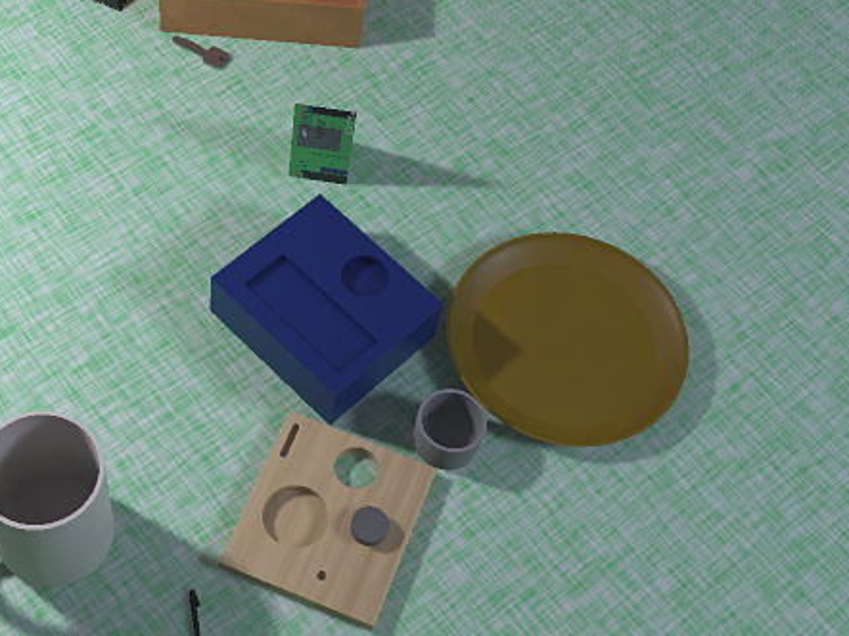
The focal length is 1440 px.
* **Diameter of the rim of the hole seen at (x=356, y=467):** 32 mm
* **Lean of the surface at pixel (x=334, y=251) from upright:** 90°
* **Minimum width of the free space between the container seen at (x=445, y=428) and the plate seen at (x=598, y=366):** 8 mm
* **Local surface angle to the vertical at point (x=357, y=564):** 90°
